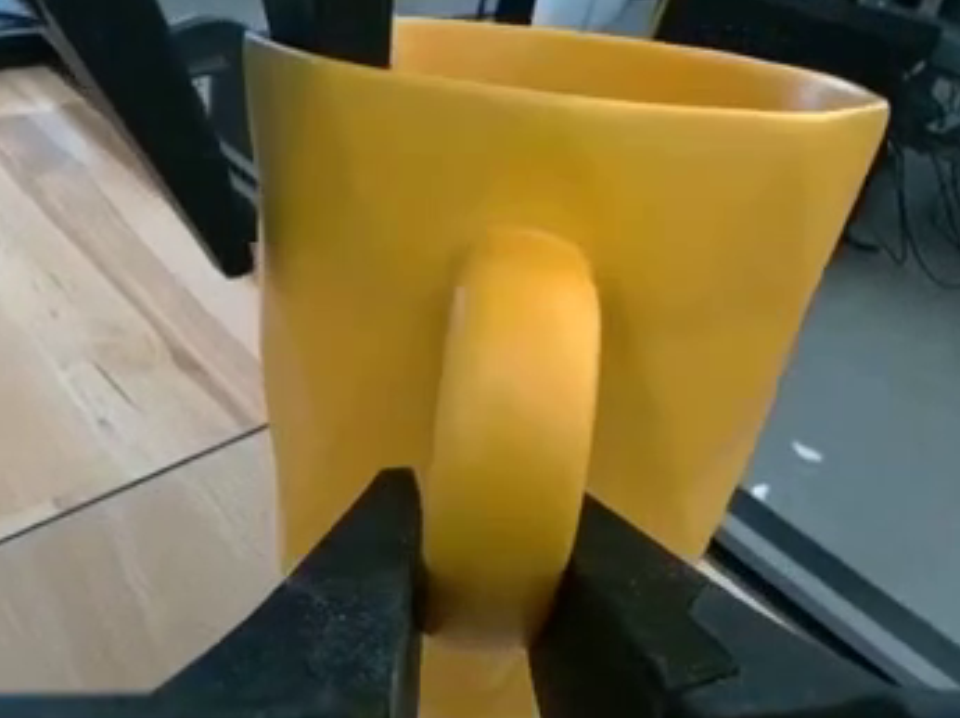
So how long's the handle at (x=505, y=477)? Don't use digits.
Answer:
Four centimetres
What is the distance between the camera and the glossy yellow-orange mug? Don't use digits.
Answer:
Nine centimetres
